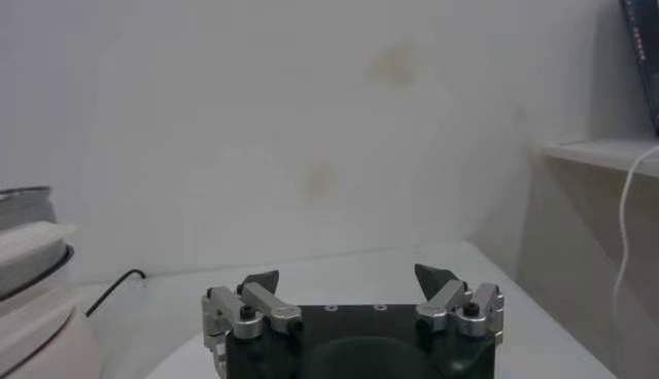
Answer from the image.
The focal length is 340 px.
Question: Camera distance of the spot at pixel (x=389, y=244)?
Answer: 63.7 cm

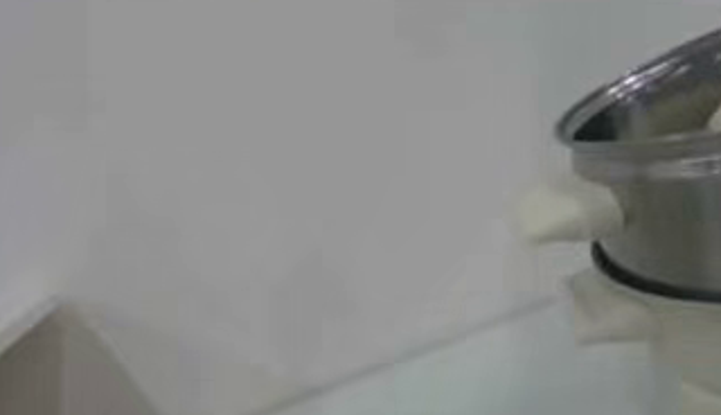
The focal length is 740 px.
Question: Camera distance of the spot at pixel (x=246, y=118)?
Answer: 70.1 cm

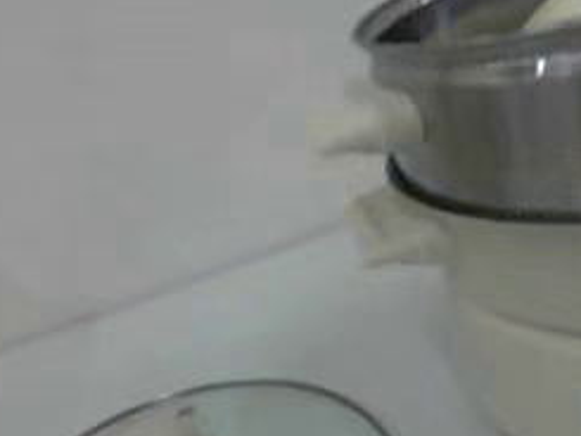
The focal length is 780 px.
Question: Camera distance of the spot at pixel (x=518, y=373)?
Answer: 38.1 cm

